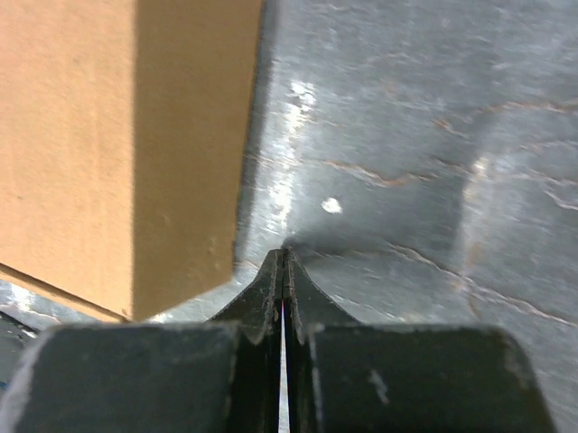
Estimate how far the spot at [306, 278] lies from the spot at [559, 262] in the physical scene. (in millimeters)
86

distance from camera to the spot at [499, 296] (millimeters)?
127

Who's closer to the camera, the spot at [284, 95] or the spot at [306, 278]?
spot at [306, 278]

